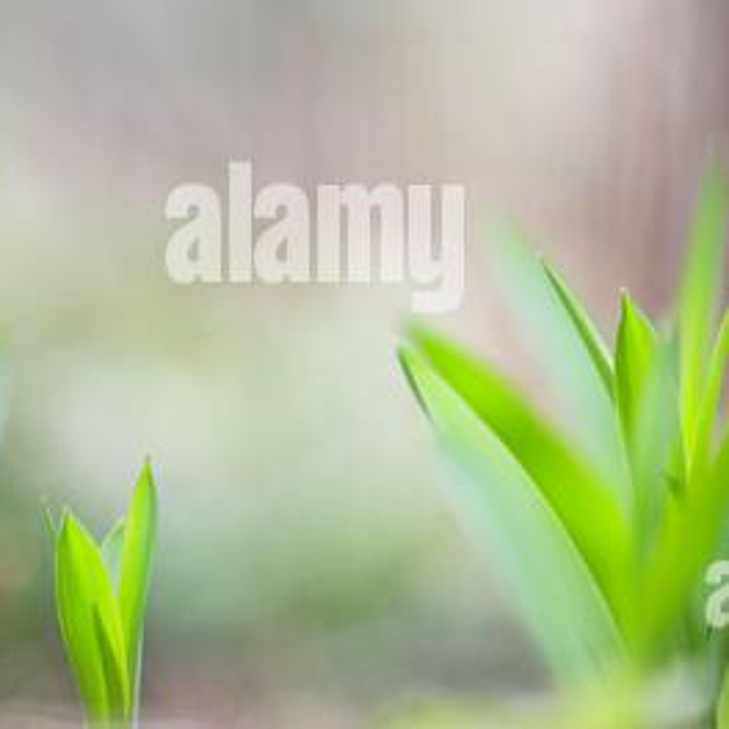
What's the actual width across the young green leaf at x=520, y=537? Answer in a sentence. The width across the young green leaf at x=520, y=537 works out to 0.7 inches.
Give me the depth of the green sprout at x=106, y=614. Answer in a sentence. The estimated depth of the green sprout at x=106, y=614 from the camera is 24.1 inches.
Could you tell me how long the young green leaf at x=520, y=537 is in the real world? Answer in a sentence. In real life, the young green leaf at x=520, y=537 is about 3.5 inches long.
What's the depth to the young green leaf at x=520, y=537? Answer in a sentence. Relative to the camera, the young green leaf at x=520, y=537 sits at a depth of 23.8 inches.
